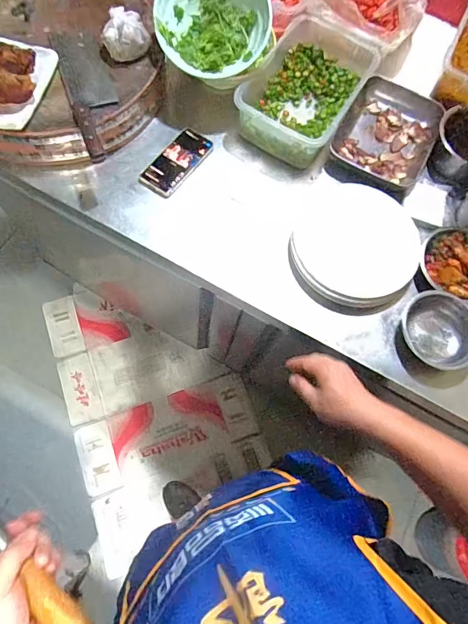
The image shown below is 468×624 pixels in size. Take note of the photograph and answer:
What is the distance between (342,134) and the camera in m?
0.884

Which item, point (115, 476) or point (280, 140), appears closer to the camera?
point (280, 140)

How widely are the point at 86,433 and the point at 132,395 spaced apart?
0.190m

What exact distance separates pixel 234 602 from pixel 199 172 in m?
0.718

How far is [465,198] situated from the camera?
33.52 inches

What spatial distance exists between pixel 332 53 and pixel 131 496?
1.356 m

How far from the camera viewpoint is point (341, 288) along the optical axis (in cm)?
77.8

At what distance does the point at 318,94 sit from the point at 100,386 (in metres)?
1.113

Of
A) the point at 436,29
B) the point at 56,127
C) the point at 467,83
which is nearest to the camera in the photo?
the point at 56,127

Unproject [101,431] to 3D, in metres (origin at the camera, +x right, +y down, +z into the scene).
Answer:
(-0.446, 0.401, 1.358)

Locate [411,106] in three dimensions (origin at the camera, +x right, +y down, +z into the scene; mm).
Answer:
(381, -441, 870)

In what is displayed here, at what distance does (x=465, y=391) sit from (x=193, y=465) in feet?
2.940

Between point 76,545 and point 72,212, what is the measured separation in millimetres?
1033

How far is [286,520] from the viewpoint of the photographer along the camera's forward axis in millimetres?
411

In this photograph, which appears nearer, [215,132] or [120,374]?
[215,132]

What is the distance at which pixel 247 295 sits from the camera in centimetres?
78.0

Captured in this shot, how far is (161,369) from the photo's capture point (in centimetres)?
144.9

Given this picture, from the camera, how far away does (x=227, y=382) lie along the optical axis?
1436 mm

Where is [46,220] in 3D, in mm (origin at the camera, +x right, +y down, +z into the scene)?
(-637, -310, 1377)

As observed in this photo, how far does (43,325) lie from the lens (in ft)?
5.058

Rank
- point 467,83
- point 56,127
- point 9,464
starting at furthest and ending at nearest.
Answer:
point 9,464 → point 467,83 → point 56,127

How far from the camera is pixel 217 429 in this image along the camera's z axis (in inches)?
54.34

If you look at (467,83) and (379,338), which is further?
(467,83)
